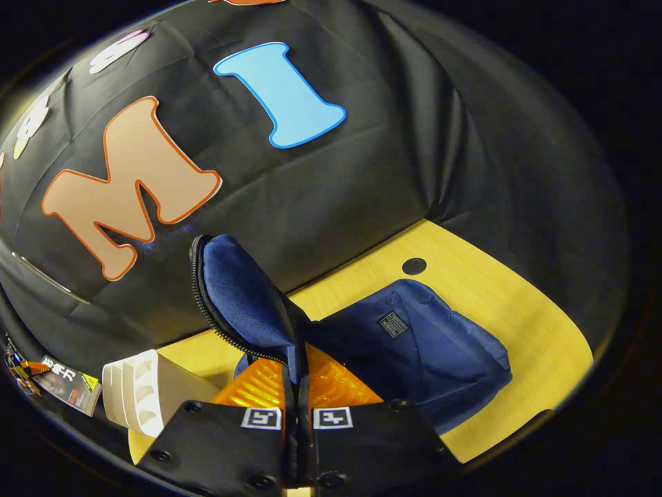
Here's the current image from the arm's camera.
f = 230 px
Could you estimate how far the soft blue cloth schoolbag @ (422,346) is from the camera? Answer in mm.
Depth: 283mm.
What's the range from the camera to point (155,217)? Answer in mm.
Somewhere near 322mm.
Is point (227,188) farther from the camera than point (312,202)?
No
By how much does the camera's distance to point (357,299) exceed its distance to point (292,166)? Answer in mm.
82mm more distance.
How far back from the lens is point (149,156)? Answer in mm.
Roughly 265mm from the viewpoint.
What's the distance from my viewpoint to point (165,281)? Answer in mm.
401mm from the camera.
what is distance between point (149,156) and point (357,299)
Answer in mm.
Roughly 539mm.
